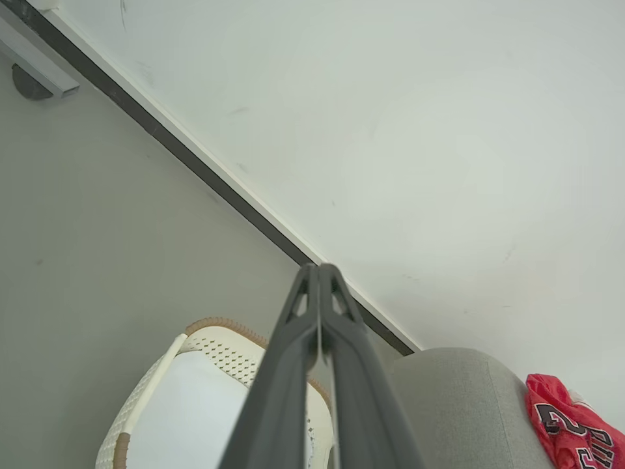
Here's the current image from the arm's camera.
The segment joining the grey floor seen at (x=24, y=261) and the point at (x=84, y=393) has a length of 8 inches.
The distance separating the point at (x=10, y=110) and the point at (x=620, y=404) is roughly 69 inches.
Between the point at (x=541, y=274) and the point at (x=42, y=417), the distance is 37 inches.
In this photo, of the point at (x=620, y=404) and the grey floor seen at (x=24, y=261), the one closer to the camera is the grey floor seen at (x=24, y=261).
Seen from the camera, the point at (x=391, y=28) lies at a depth of 20 inches.
